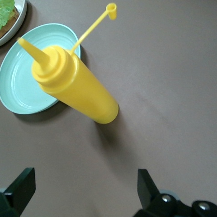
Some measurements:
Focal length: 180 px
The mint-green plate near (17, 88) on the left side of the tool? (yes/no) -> Yes
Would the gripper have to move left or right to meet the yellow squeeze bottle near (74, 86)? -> Left
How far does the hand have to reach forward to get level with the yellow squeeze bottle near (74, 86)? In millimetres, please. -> About 9 millimetres
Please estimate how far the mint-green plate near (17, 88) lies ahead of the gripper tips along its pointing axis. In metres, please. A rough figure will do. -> About 0.22 metres
